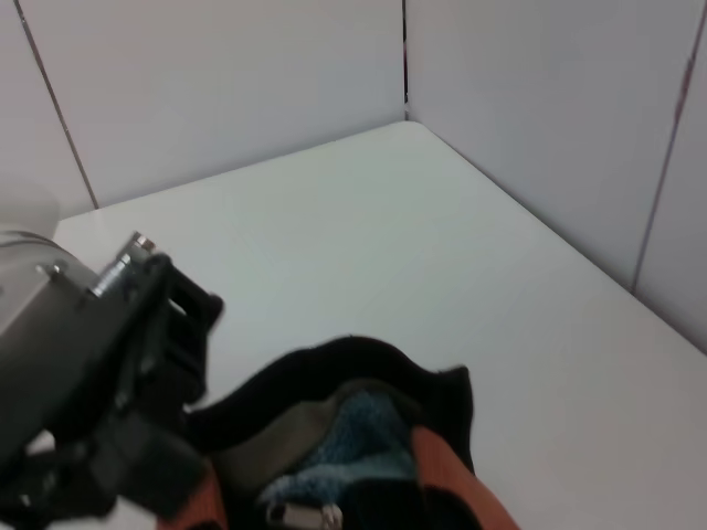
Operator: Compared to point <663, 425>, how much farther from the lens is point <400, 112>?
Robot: 386 mm
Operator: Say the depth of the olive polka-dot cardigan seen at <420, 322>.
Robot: not in the image
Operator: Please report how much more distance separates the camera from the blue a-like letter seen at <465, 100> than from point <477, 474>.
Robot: not in frame
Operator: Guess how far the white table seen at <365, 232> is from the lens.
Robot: 693 mm
